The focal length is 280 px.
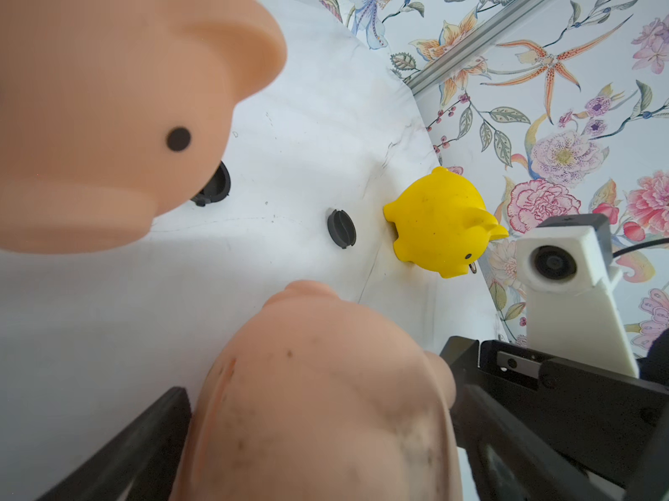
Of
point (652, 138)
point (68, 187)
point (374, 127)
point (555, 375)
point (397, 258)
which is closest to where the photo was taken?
point (68, 187)

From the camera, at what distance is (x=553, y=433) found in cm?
15.4

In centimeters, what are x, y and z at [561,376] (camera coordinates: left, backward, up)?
(-11.8, -15.1, -6.1)

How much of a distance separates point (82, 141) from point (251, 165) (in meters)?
0.15

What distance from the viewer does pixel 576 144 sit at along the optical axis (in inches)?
24.07

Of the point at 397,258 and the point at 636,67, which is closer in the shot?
the point at 397,258

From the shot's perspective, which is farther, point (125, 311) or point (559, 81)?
point (559, 81)

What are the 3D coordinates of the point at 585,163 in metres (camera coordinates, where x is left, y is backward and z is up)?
(-0.529, -0.606, 0.172)

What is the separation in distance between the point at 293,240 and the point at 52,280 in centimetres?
13.6

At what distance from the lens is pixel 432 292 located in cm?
39.9

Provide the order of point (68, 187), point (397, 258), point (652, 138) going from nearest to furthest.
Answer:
point (68, 187) < point (397, 258) < point (652, 138)

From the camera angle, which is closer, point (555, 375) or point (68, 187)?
point (68, 187)

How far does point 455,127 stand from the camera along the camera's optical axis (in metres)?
0.74

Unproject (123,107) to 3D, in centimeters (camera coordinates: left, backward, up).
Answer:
(4.9, -6.3, 3.1)

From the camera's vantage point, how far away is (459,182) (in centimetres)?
31.7

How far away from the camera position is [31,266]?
102 millimetres

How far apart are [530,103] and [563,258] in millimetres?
679

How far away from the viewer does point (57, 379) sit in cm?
9.9

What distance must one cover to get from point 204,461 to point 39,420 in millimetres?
69

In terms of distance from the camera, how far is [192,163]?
0.276 feet

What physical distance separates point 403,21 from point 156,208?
70.2 cm

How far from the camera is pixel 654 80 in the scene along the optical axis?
0.54 meters

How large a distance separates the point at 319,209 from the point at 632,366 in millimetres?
215
